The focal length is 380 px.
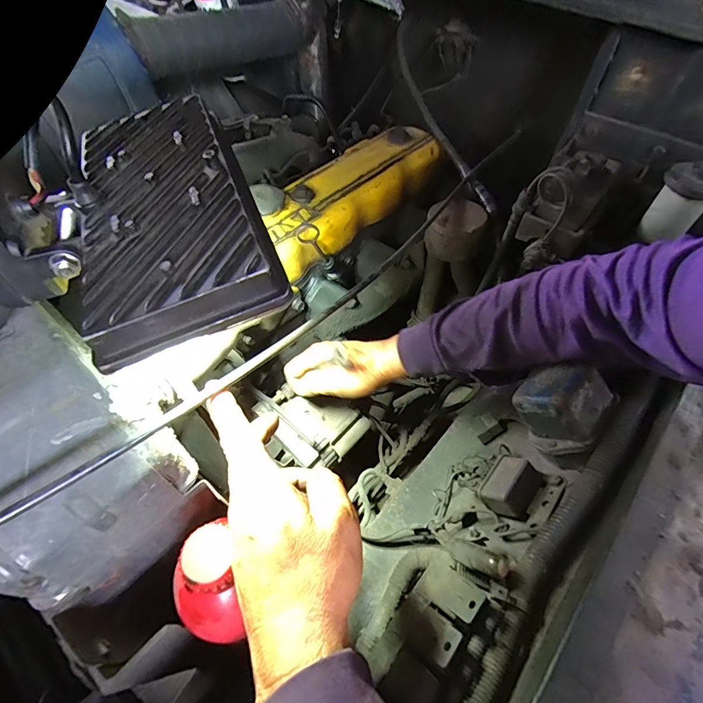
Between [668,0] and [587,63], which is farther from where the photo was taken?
[587,63]

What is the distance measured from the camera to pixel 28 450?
0.753 ft

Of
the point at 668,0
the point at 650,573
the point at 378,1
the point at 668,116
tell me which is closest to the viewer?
the point at 650,573

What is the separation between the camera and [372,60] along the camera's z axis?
0.79 metres

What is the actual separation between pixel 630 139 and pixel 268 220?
0.49 meters

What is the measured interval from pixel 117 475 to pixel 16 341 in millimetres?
106

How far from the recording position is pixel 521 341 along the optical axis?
34.4cm

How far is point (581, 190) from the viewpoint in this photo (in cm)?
43.0

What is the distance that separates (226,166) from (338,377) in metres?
0.25

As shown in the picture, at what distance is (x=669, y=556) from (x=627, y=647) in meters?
0.07

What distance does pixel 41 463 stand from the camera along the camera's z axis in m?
0.23

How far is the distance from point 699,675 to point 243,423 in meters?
0.31

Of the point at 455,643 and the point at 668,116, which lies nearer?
the point at 455,643

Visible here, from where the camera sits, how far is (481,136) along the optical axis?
0.73 metres

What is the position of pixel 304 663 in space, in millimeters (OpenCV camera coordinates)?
(-24, 157, 193)

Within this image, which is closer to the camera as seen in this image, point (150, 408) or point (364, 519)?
point (150, 408)

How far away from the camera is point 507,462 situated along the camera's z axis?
352mm

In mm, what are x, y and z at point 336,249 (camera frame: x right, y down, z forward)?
(-23, -156, 581)

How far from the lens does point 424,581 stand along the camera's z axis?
0.981ft

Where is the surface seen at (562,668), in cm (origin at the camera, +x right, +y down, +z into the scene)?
(12.4, 18.6, 22.3)

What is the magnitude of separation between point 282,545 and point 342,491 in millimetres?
51

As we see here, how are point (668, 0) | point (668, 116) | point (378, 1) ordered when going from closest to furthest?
point (668, 0) → point (668, 116) → point (378, 1)

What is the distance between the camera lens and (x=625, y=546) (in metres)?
0.26
